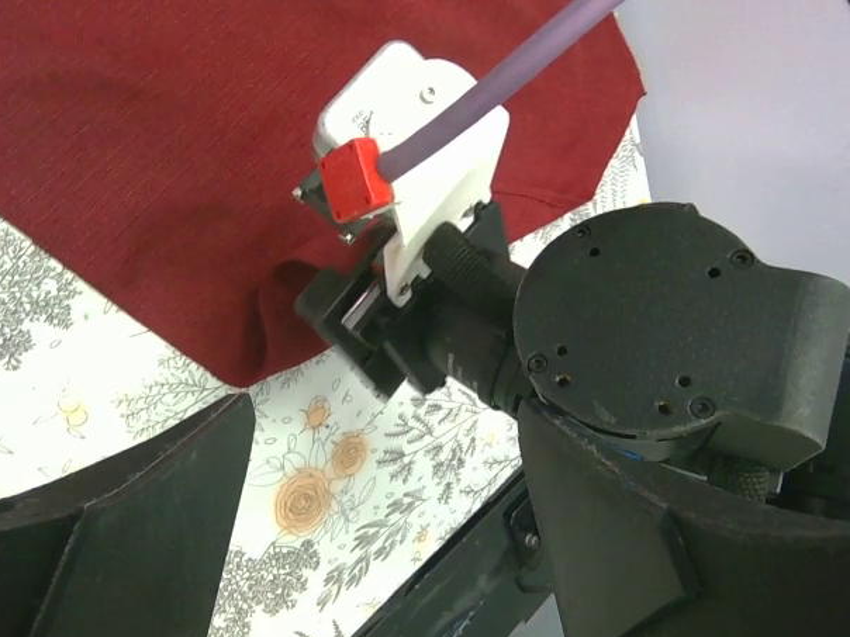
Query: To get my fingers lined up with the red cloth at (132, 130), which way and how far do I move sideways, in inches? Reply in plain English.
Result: To line the gripper up with the red cloth, it needs to move 4.9 inches to the left.
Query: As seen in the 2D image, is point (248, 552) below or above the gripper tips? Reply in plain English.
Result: In the 2D image, point (248, 552) is below the gripper tips.
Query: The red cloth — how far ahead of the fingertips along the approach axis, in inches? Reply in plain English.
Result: The forward offset of the red cloth from the gripper's fingertips along the approach axis is 6.5 inches.
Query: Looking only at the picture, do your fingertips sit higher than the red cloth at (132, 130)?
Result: No.
